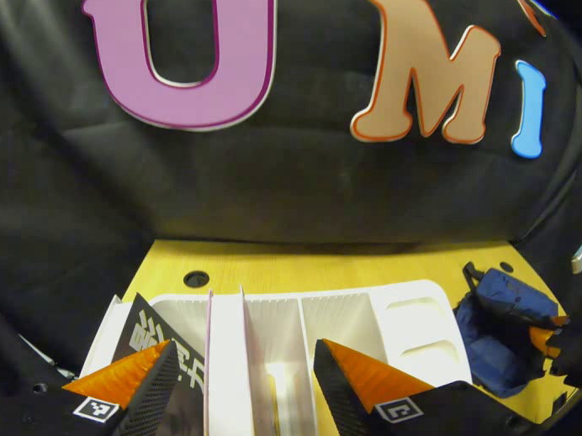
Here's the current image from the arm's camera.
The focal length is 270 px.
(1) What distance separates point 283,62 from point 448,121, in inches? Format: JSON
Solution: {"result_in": 11.9}
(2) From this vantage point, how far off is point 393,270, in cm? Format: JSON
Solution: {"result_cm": 60.7}
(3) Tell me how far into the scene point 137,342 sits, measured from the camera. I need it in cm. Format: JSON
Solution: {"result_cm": 16.1}
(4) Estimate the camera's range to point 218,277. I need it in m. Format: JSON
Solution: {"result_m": 0.538}
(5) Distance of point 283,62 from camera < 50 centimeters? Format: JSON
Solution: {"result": true}
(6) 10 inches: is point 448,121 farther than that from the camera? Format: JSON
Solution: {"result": true}
